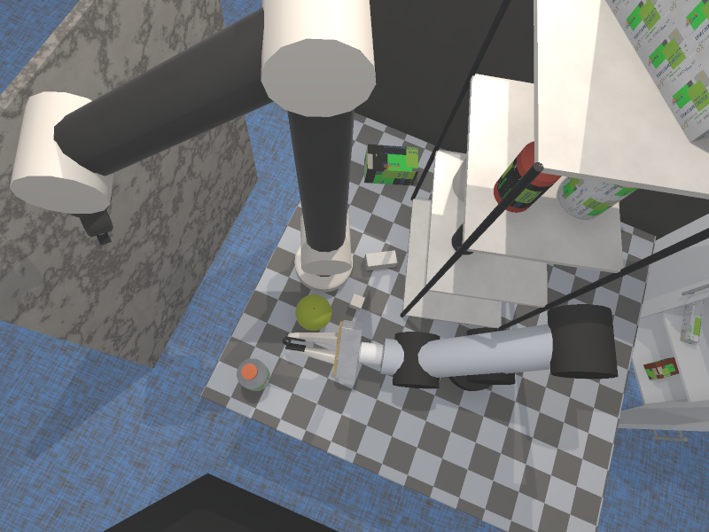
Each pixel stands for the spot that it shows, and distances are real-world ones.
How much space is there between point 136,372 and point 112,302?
1.862 ft

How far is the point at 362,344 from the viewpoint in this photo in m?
0.94

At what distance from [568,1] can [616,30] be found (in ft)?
0.20

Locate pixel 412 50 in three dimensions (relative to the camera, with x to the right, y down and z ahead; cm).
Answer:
(12.5, -46.1, 99.2)

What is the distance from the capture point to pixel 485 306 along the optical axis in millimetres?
1112

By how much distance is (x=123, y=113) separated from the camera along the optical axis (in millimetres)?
490

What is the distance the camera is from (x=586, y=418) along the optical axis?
1060 millimetres

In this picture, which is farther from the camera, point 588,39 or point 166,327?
point 166,327

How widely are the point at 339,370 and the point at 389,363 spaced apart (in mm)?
110

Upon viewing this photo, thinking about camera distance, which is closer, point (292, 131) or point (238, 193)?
point (292, 131)

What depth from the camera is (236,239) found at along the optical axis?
1.85 metres

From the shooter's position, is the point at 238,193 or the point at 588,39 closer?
the point at 588,39

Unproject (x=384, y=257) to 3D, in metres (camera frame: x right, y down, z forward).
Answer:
(0.071, -0.020, 1.100)

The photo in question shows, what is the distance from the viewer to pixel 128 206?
42.91 inches

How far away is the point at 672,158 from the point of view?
1.515 feet

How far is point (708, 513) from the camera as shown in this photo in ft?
5.57

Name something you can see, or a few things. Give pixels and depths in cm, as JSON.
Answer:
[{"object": "block", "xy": [380, 260], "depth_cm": 109.8}, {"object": "box", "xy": [391, 165], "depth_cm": 113.6}, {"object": "bottle", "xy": [253, 374], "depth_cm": 89.1}]

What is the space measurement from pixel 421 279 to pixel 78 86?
0.79m
